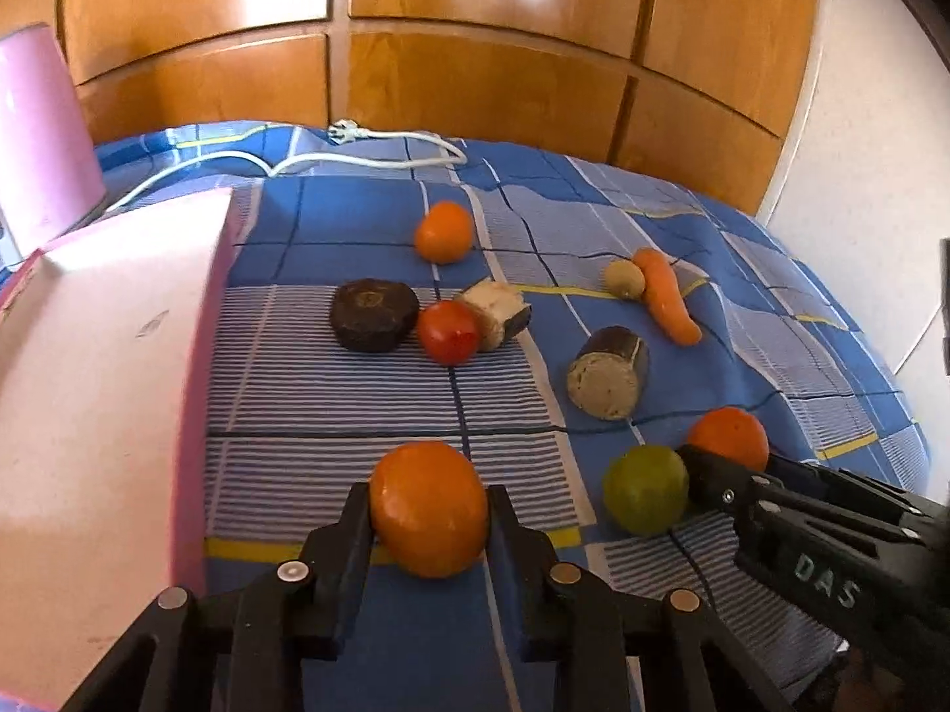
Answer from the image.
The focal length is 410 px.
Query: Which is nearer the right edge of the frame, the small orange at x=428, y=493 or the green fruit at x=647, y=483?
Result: the green fruit
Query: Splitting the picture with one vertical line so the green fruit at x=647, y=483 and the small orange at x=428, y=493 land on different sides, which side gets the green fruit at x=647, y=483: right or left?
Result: right
